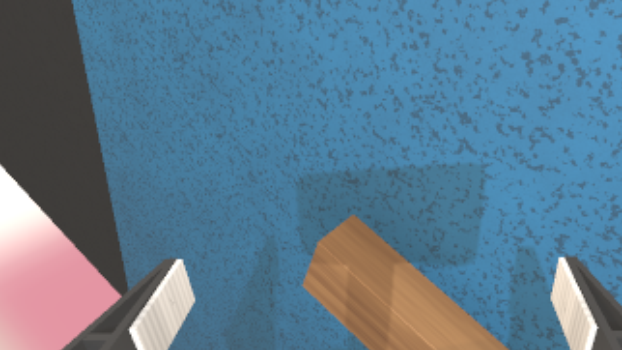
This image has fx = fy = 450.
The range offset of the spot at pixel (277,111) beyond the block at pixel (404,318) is 38 millimeters.
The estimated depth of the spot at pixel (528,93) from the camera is 125 millimeters.
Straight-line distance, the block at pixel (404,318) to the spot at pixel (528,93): 105 millimeters.
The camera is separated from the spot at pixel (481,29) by 127 millimeters.
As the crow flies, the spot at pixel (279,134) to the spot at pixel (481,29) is 122 millimeters.
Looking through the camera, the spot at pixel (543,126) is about 125 millimeters away.
